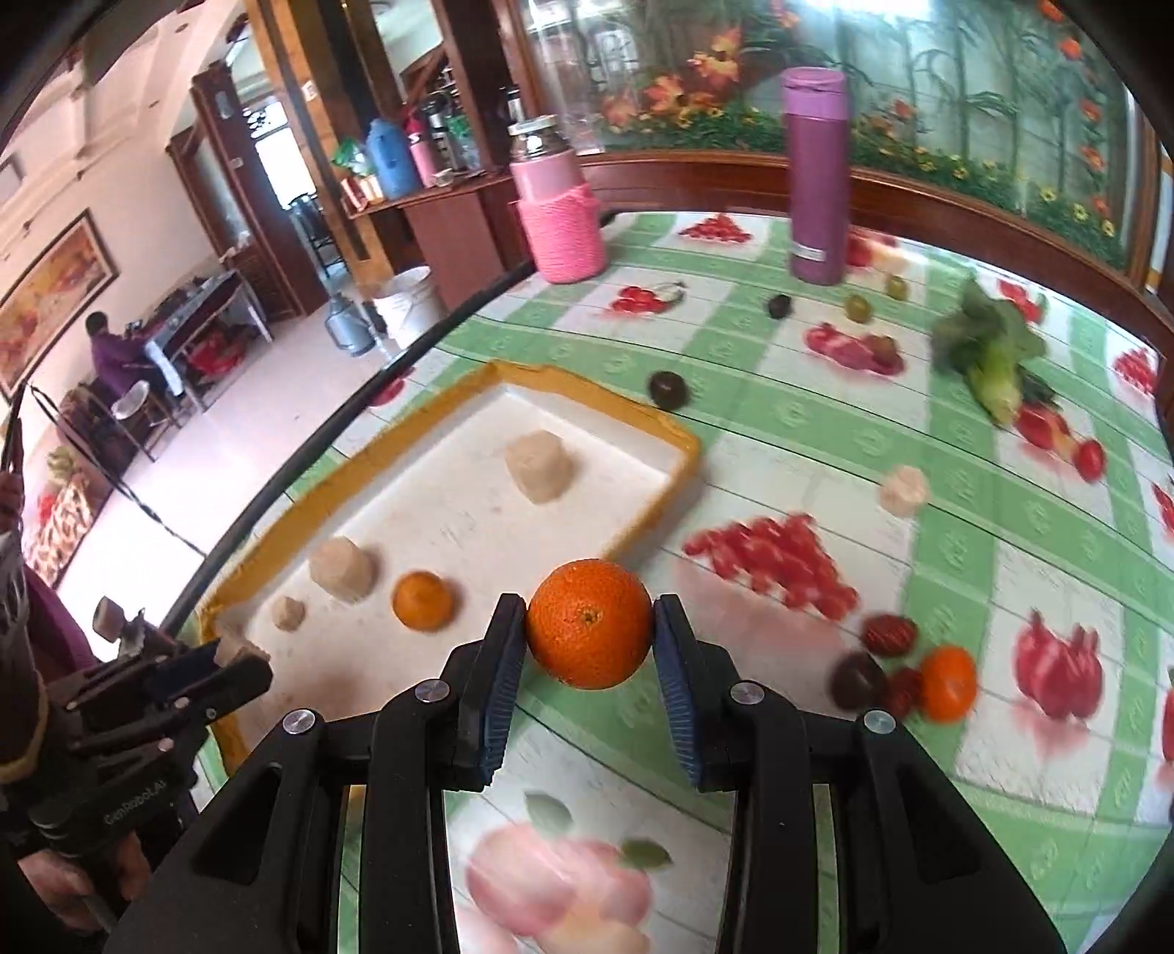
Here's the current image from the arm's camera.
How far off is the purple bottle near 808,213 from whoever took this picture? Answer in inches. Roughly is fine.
Maybe 13 in.
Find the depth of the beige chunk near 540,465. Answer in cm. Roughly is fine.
Estimated at 24 cm.
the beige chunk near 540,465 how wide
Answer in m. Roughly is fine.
My estimate is 0.03 m.
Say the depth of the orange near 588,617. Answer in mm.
110 mm from the camera.
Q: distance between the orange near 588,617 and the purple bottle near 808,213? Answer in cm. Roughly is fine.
I'd say 42 cm.
